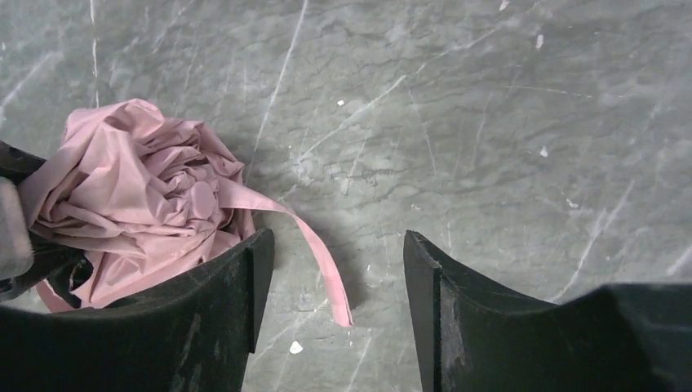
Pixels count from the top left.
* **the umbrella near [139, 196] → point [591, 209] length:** 26.2 cm.
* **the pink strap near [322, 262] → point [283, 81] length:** 13.1 cm.
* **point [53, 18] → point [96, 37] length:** 4.9 cm.
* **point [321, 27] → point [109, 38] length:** 18.3 cm.
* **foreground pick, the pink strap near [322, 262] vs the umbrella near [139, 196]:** The umbrella.
